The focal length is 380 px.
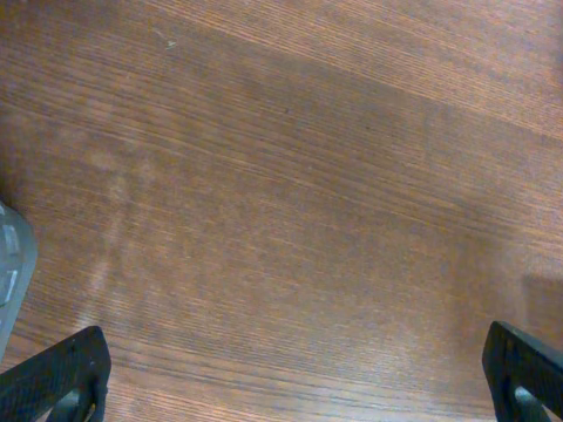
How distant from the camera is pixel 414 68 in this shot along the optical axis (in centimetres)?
31.9

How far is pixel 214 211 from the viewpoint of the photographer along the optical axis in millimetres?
298

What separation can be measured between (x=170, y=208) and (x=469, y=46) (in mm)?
288

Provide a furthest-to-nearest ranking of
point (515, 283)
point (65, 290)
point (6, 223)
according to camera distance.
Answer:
point (515, 283), point (65, 290), point (6, 223)

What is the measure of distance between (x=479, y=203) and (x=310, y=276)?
0.514 ft

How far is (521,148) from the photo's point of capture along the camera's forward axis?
32.0 centimetres

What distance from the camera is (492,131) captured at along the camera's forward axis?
12.58 inches

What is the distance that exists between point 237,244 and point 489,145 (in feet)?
0.753

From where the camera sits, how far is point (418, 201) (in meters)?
0.310

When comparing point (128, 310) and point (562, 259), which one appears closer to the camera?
point (128, 310)

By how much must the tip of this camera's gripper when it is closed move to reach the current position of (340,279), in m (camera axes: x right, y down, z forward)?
(0.044, 0.021, 0.206)

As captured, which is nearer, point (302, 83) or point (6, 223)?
point (6, 223)

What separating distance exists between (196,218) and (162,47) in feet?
0.454

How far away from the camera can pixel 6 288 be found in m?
0.239

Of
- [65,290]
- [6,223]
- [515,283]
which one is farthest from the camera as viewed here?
[515,283]

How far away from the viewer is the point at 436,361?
30.2 centimetres

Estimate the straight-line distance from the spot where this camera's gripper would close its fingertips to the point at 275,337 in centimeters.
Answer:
21.0

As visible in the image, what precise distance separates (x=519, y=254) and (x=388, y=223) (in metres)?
0.118

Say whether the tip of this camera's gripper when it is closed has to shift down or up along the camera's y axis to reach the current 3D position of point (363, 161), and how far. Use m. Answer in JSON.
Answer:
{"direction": "up", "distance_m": 0.075}

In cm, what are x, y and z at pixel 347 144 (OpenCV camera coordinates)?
(5.4, -5.4, 31.0)

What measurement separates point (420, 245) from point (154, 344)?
0.728 ft

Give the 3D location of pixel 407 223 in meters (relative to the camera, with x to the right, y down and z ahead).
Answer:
(0.104, 0.010, 0.308)

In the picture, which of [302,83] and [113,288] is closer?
[113,288]

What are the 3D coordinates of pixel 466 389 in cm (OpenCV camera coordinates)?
(15.1, 14.7, 30.2)

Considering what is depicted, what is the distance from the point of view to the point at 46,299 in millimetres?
285

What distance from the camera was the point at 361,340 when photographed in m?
0.299

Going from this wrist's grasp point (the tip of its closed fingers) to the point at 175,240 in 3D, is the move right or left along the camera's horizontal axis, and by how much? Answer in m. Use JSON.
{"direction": "left", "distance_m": 0.084}
